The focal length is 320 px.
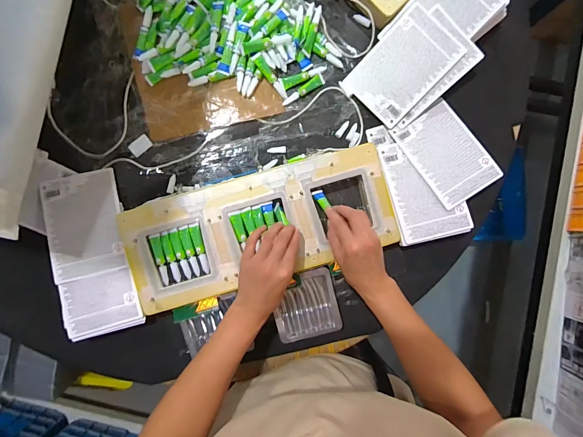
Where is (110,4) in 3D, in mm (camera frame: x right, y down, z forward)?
(-303, -358, 531)

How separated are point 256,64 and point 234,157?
0.154 meters

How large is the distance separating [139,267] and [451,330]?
52.74 inches

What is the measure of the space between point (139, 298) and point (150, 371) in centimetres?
15.6

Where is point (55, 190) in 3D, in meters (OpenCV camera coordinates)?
(-0.383, -0.046, 0.515)

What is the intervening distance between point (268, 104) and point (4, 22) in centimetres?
34.0

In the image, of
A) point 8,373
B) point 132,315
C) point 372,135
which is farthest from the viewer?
point 8,373

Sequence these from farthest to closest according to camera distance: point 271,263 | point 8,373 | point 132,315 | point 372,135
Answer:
point 8,373, point 372,135, point 132,315, point 271,263

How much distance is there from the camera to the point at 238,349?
42.9 centimetres

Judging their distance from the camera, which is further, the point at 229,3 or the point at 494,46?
the point at 494,46

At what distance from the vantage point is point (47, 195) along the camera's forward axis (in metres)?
0.512

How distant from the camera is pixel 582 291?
0.516m

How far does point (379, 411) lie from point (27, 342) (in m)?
0.645

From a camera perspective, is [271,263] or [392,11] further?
[392,11]

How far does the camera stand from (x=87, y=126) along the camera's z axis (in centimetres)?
53.5

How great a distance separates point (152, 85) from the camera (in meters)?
0.523

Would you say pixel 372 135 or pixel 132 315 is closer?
pixel 132 315

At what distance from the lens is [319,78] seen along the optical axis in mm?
539

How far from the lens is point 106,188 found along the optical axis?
0.524 meters

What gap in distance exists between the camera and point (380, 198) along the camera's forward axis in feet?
1.691

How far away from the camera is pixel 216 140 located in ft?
1.773

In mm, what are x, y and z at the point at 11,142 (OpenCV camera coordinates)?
(-341, -92, 385)

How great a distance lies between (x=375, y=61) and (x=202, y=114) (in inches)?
11.98
